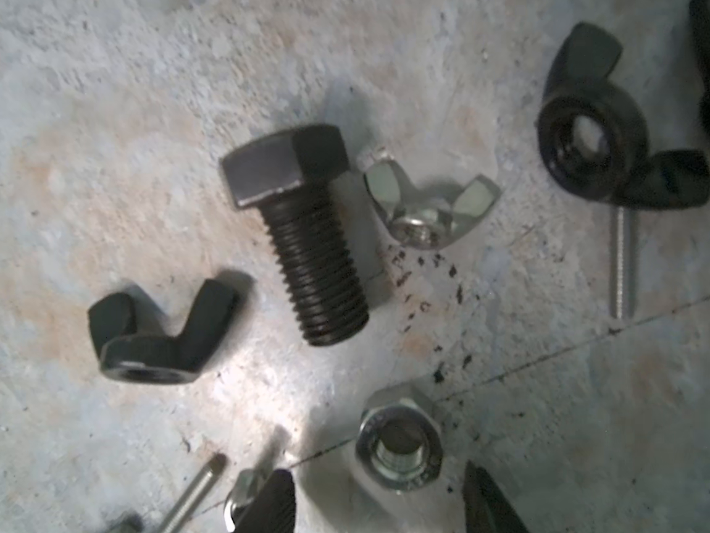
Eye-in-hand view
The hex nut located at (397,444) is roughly 19 mm across.
